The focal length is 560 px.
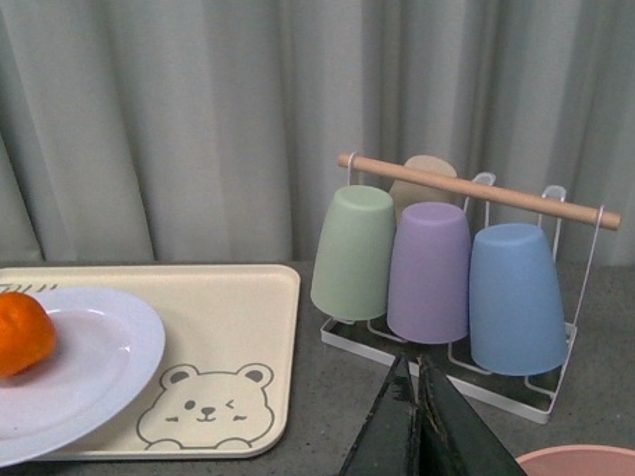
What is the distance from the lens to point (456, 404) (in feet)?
0.275

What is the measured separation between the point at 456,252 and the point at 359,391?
15.9 centimetres

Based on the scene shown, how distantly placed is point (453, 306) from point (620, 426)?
179mm

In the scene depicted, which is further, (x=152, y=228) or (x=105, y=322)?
(x=152, y=228)

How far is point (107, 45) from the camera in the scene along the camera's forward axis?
0.591 m

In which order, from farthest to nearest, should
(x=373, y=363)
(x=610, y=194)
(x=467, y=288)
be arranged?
(x=610, y=194)
(x=373, y=363)
(x=467, y=288)

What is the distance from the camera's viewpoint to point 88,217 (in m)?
0.686

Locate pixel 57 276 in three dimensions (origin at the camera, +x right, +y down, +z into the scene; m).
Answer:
(-0.316, 0.047, 0.694)

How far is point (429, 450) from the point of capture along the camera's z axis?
0.262 feet

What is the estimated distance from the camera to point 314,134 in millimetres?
650

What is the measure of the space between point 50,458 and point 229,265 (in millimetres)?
293

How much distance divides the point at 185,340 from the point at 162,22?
322mm

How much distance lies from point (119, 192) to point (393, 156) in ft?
1.082

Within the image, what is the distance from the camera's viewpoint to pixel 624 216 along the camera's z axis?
2.132 feet

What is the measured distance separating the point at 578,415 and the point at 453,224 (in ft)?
0.673

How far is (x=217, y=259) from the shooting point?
2.326 feet

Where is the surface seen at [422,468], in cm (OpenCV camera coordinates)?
(1.6, 3.5, 8.3)

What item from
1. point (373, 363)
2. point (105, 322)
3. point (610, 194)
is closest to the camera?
point (373, 363)

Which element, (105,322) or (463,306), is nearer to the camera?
(463,306)

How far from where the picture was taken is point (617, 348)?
0.538 metres

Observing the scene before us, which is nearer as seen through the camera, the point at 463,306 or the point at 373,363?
the point at 463,306

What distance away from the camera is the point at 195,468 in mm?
439

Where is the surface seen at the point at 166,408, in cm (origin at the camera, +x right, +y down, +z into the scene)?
(-13.2, 15.0, 49.2)
